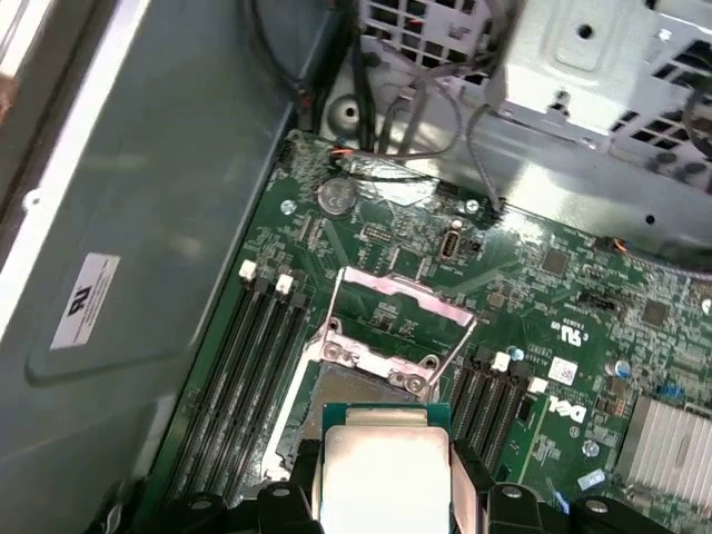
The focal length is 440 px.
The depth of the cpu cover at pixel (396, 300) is 9.3 in.
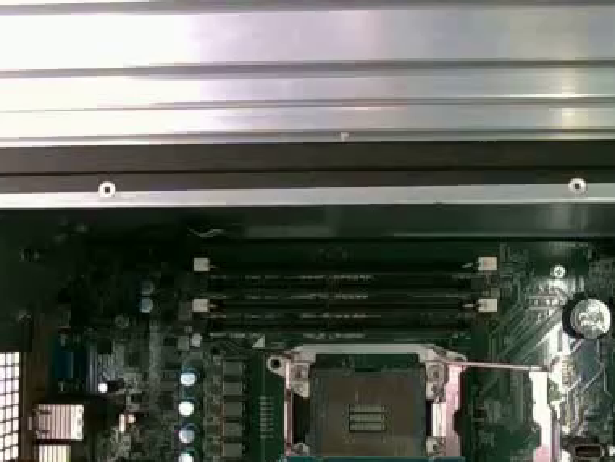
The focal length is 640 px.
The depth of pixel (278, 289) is 13.1 in.
